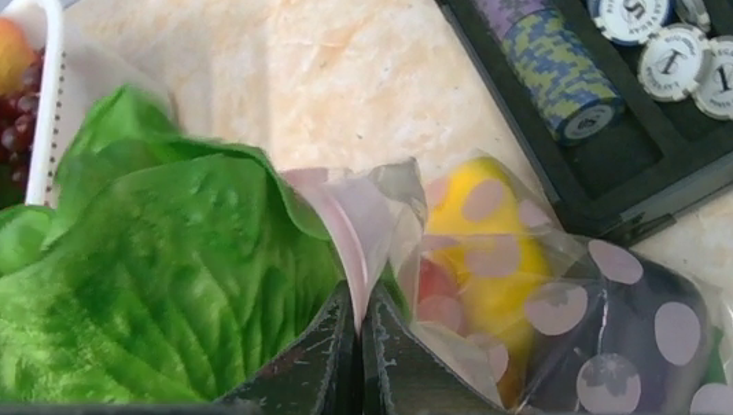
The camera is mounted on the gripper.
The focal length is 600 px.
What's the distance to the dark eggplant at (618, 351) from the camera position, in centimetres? 24.8 centimeters or so.
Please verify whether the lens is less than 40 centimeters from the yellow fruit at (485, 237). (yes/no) Yes
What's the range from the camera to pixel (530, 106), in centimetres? 32.9 centimeters from the camera.
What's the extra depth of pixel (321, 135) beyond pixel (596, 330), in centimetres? Estimated 22.5 centimeters.
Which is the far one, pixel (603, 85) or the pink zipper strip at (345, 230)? I'd go with pixel (603, 85).
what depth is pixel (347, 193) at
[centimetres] Close to 16.2 centimeters.
